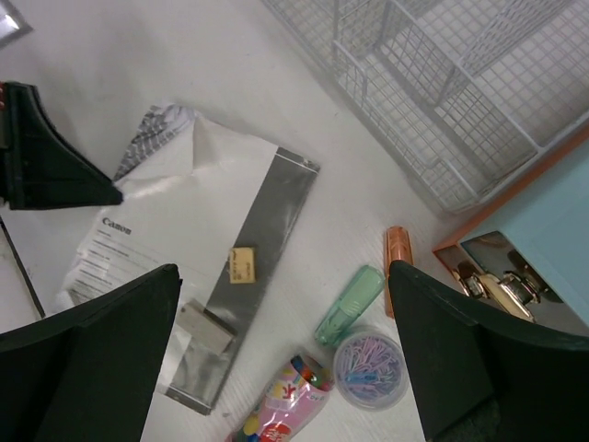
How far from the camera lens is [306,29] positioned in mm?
396

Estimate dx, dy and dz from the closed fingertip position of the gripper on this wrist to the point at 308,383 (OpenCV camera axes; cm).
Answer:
(1.5, 11.2, 14.8)

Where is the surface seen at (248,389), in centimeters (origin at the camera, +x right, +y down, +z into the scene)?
(-4.4, 15.4, 33.7)

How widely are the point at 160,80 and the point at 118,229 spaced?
171mm

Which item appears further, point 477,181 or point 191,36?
point 191,36

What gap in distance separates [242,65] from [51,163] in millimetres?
212

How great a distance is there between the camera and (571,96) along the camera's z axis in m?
0.351

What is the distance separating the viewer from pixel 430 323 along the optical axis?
0.105 meters

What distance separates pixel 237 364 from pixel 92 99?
13.03 inches

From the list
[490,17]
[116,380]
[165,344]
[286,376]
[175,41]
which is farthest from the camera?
[175,41]

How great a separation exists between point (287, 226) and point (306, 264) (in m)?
0.042

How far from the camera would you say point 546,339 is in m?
0.069

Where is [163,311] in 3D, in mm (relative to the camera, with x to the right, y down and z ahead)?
(-48, 32, 131)

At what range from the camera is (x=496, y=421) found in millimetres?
71

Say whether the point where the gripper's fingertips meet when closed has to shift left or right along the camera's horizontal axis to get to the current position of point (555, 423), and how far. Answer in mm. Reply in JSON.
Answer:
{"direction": "right", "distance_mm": 47}

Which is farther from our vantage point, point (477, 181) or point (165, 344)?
point (477, 181)

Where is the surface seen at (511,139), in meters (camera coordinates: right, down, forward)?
(0.209, -0.082, 0.350)

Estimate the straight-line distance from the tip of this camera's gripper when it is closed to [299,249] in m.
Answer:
0.206

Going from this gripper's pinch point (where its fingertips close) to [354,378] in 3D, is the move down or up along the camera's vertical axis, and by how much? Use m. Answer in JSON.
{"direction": "down", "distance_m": 0.102}

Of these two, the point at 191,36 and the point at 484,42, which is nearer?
the point at 484,42

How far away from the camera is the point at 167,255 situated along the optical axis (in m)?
0.368

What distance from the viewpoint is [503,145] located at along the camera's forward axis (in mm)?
350

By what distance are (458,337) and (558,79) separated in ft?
1.268

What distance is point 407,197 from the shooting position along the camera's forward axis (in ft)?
1.159

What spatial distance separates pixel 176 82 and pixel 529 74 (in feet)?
1.209

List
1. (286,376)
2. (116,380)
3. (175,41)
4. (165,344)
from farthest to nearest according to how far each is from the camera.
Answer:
(175,41) → (286,376) → (165,344) → (116,380)

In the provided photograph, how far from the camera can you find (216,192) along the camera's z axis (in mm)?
374
